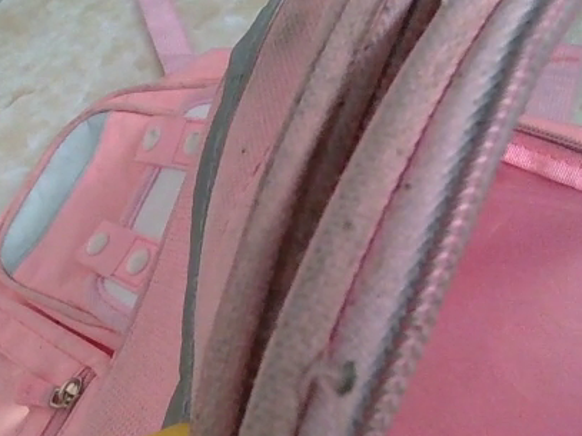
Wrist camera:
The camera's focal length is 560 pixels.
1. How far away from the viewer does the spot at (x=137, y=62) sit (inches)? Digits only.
17.3
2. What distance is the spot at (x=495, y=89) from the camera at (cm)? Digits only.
6.0
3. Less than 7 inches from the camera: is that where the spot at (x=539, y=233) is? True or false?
false
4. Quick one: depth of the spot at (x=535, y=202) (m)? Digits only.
0.227
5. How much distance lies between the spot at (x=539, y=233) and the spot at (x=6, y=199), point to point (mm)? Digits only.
346
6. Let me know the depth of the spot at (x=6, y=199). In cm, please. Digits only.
39.2
